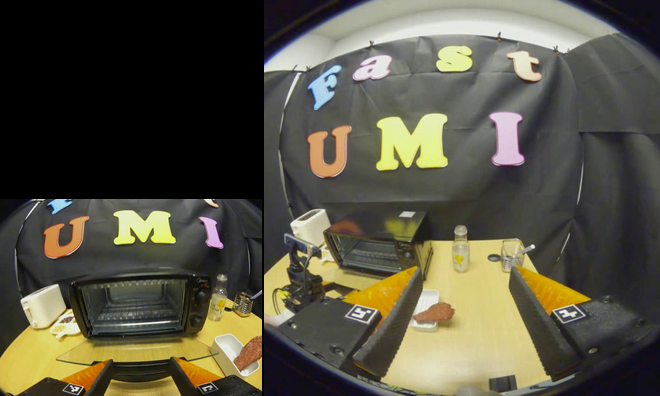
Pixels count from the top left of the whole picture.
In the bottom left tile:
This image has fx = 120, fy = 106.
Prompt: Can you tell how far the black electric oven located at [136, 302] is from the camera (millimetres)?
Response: 430 millimetres, roughly.

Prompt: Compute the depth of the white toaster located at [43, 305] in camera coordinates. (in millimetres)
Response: Approximately 366 millimetres.

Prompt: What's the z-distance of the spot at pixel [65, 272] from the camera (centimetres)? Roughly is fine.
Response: It's about 54 centimetres away.

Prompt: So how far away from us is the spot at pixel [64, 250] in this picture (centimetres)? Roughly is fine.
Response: 51 centimetres.

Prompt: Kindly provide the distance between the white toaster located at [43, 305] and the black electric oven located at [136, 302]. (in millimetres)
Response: Around 375 millimetres, point to point.

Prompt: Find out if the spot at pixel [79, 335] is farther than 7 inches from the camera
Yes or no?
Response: Yes.

